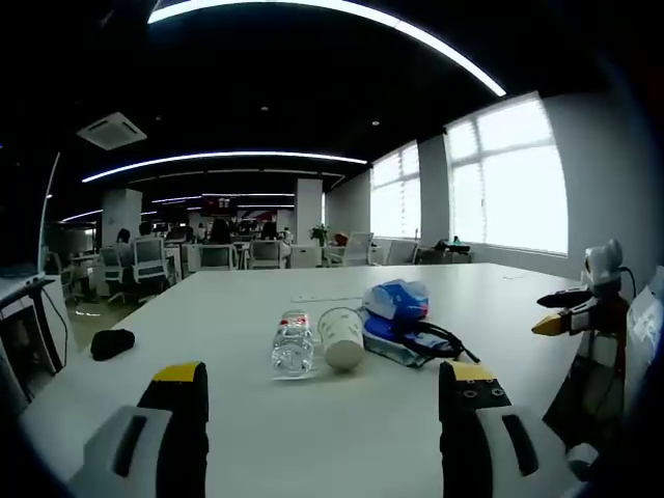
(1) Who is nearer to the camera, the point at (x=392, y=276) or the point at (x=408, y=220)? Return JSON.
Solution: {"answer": "point at (x=392, y=276)"}
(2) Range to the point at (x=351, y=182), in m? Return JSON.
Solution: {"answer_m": 5.10}
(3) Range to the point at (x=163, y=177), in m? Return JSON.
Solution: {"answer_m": 3.66}
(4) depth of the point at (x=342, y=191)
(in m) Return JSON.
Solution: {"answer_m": 5.28}
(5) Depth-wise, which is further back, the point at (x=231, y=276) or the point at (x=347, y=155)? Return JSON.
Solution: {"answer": "point at (x=347, y=155)"}
